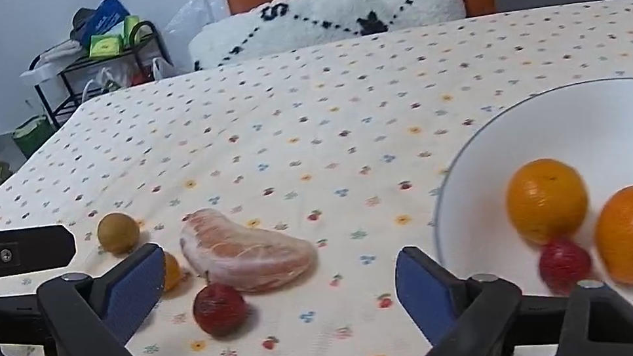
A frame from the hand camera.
Comparing the small red fruit at x=219, y=308 and the kiwi at x=118, y=231, the more distant object is the kiwi.
The real-world width of the small red fruit at x=219, y=308 is close to 0.026 metres.
